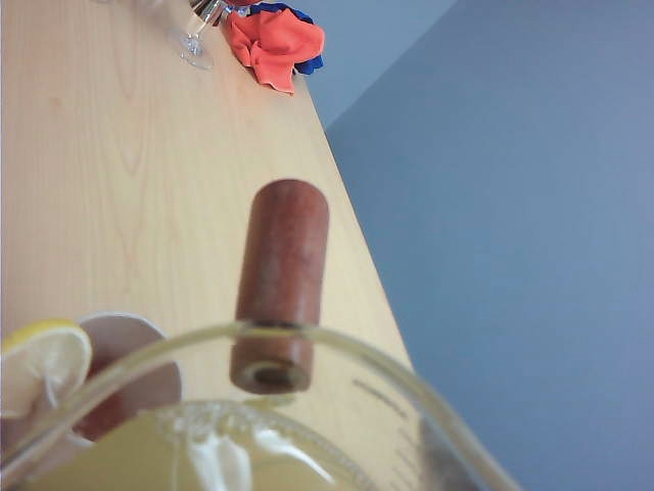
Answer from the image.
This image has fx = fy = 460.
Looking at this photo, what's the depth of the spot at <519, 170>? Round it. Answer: The spot at <519, 170> sits about 1.7 m away.
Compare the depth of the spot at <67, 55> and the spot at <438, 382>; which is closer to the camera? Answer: The nearer one is the spot at <67, 55>.
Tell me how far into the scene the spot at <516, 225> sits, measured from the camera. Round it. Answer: The spot at <516, 225> sits about 1.7 m away.
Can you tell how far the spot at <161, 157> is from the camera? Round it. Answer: Approximately 0.5 m.
